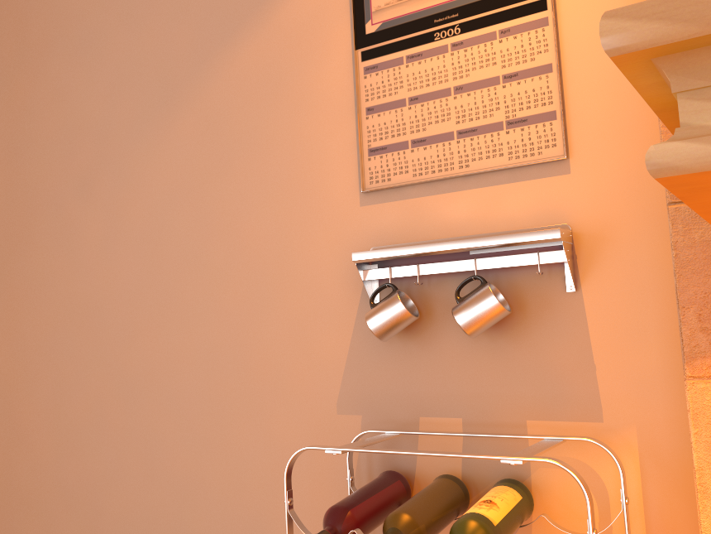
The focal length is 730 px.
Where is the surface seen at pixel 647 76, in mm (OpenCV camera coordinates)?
(243, -159, 613)

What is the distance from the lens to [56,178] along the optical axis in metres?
2.03

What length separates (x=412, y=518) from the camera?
1160 millimetres

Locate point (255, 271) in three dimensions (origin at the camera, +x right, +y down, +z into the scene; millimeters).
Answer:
(-225, 9, 1636)

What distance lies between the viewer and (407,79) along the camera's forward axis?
1.45 m

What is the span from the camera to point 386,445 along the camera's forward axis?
144 cm

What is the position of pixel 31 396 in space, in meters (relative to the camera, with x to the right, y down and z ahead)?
(-0.90, 0.36, 2.04)

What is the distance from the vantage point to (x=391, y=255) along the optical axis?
138cm

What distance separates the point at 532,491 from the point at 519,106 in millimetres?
680

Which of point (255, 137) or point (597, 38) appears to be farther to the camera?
point (255, 137)

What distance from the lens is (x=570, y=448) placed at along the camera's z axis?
4.12 feet

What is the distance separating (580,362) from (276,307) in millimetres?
657

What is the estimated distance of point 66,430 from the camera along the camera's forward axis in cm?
195

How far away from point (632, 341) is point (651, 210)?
0.22 m

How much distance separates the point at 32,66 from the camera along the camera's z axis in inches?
83.4

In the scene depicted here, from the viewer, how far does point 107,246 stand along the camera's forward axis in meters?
1.90

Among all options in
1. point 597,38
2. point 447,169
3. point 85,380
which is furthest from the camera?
point 85,380

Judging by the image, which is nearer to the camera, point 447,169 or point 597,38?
point 597,38

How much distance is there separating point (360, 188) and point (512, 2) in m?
0.46

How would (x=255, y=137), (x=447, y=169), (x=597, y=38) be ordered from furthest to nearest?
(x=255, y=137)
(x=447, y=169)
(x=597, y=38)

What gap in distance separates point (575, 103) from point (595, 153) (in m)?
0.10

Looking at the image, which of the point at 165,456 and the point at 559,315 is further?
the point at 165,456

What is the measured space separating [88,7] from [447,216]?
1258mm
